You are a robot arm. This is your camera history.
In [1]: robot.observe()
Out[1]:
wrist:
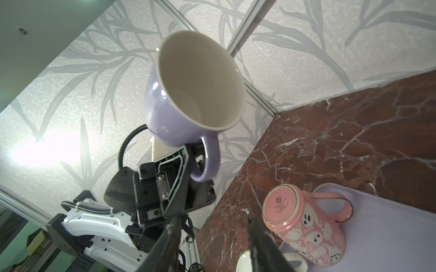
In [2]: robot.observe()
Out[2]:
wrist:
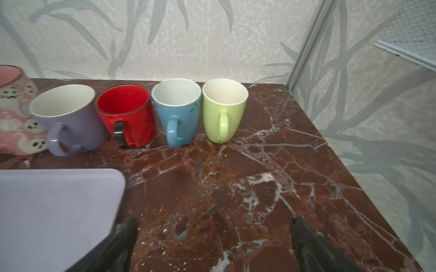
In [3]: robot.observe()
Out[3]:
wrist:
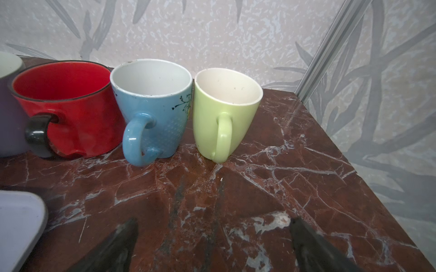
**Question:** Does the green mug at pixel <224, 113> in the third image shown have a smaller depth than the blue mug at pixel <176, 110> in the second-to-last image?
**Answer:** yes

